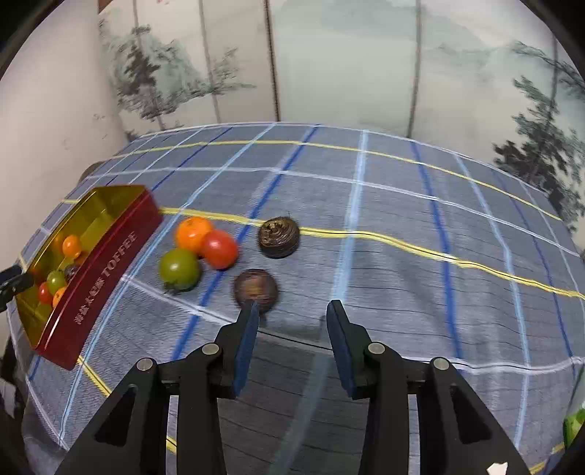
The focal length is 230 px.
The image puts the tin at (99,270) at a depth of 16.3 cm.
As for point (180,328) and point (323,73), the farther away is point (323,73).
The depth of point (351,354) is 7.6 cm.
